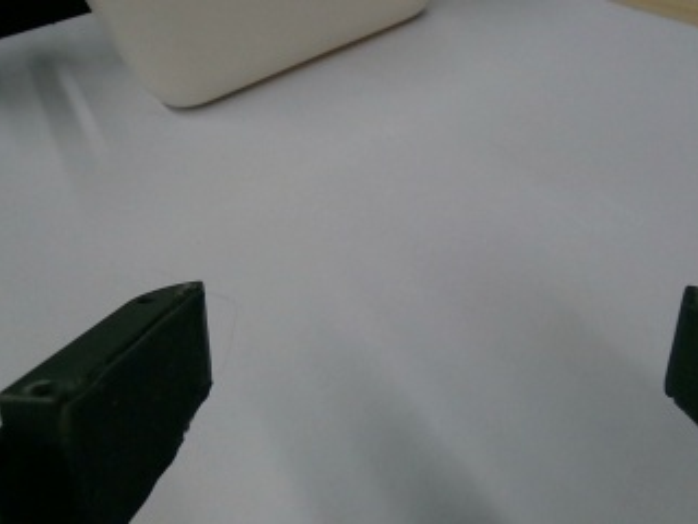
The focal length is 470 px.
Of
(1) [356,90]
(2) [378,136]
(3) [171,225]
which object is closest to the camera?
(3) [171,225]

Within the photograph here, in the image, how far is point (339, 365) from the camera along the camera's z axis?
18.9cm

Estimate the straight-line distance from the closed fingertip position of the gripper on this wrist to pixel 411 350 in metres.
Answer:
0.081

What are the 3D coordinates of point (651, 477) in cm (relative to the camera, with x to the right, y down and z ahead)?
(9.5, 6.8, 14.0)

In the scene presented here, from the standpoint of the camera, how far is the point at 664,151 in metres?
0.238

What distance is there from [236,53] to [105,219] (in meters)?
0.142

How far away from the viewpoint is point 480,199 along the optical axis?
238 mm

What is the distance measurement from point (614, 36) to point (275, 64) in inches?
9.71

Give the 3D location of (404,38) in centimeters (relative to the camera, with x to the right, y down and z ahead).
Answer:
(4.5, -17.7, 37.2)

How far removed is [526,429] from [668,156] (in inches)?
6.85

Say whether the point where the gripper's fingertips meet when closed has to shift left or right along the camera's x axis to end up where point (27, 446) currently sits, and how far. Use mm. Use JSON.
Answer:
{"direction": "left", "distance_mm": 55}

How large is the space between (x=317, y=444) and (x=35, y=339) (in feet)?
0.490

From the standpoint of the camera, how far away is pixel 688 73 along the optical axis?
283 millimetres

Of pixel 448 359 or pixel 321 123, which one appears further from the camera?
pixel 321 123

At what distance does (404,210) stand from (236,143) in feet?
0.434

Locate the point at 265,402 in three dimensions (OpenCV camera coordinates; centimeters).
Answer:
(-3.2, 5.4, 18.6)

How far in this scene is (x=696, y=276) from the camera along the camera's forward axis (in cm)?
18.4

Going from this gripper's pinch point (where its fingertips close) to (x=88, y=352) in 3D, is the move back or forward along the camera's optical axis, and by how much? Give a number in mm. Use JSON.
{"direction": "back", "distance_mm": 44}

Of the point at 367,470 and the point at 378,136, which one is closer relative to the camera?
the point at 367,470

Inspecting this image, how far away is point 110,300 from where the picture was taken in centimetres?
23.8

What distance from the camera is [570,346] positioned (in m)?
0.175

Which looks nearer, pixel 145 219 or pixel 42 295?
pixel 42 295

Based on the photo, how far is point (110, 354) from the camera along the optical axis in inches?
2.60

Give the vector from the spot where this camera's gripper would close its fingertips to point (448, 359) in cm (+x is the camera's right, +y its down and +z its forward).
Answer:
(2.0, 2.9, 7.0)

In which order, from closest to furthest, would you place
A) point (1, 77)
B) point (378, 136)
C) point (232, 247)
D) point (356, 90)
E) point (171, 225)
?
point (232, 247) → point (171, 225) → point (378, 136) → point (356, 90) → point (1, 77)

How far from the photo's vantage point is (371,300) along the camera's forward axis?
0.207m

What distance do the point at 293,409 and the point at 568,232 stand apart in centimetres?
14.4
